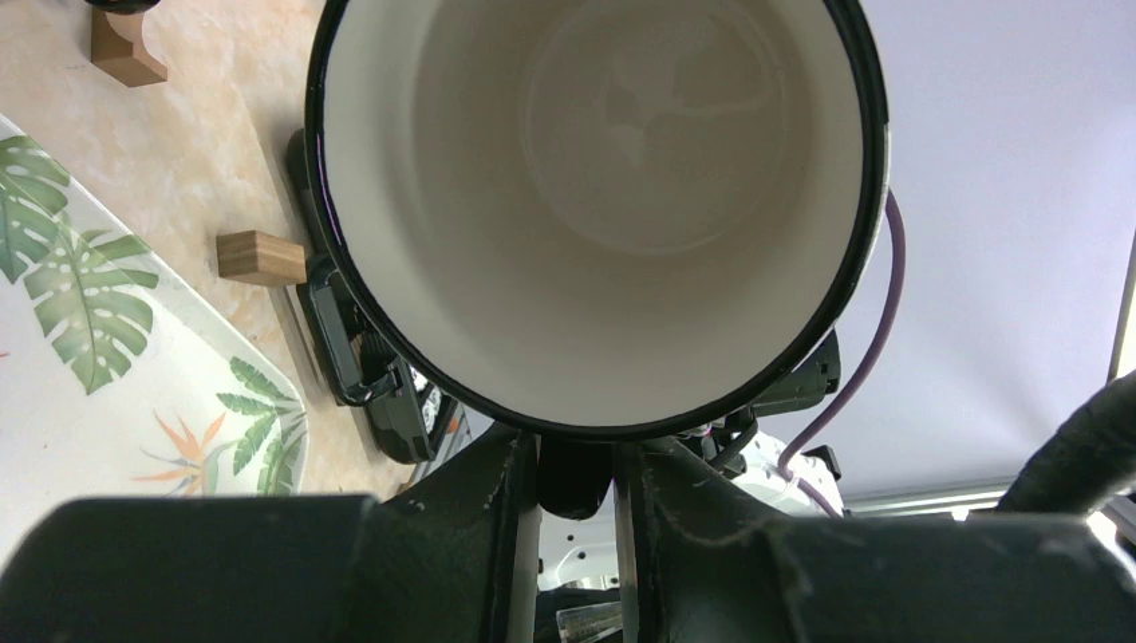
[request] I'd like to know the width of the wooden block at <257, 257>.
a) 38 mm b) 24 mm
[reply] a) 38 mm
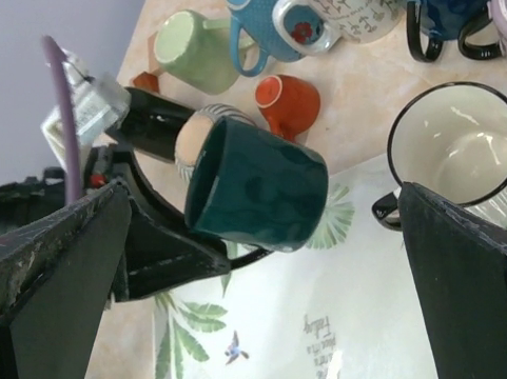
[request] I'd like to know the width of the dark green ceramic mug at <257, 186>.
a) 171 mm b) 100 mm
[reply] b) 100 mm
